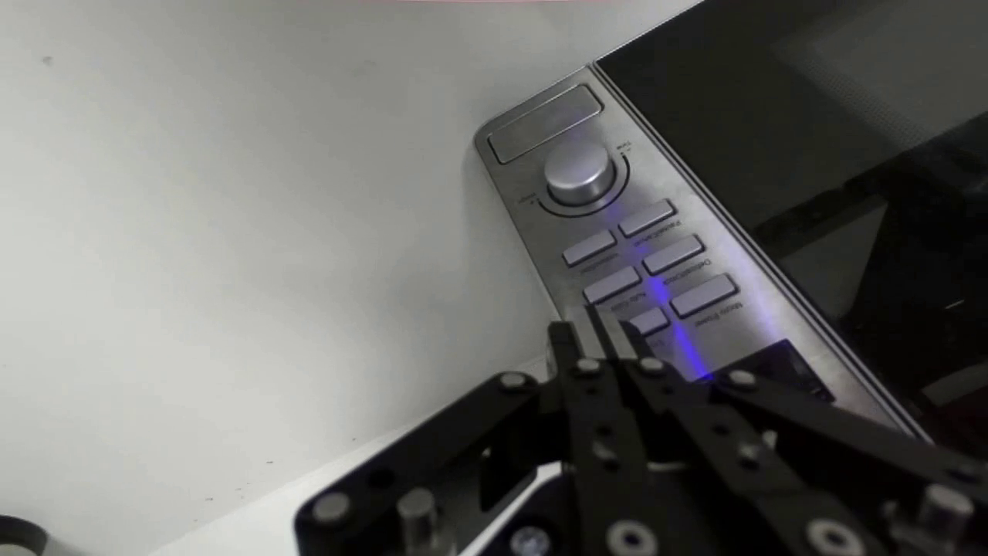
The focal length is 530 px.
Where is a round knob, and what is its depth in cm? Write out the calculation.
Pixel: (577, 163)
Endpoints: (547, 181), (612, 162)
Apparent span = sqrt((612 - 547)^2 + (181 - 162)^2) = 68 px
Real span: about 3.0 cm
Depth = focal length * real span / apparent span = 530 * 3.0 / 68 = 23.4 cm
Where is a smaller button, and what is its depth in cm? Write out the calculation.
Pixel: (602, 240)
Endpoints: (564, 260), (612, 236)
Apparent span = sqrt((612 - 564)^2 + (260 - 236)^2) = 54 px
Real span: about 2.3 cm
Depth = focal length * real span / apparent span = 530 * 2.3 / 54 = 22.6 cm
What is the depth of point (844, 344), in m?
0.173
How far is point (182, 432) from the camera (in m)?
0.458
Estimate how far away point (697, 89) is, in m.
0.256
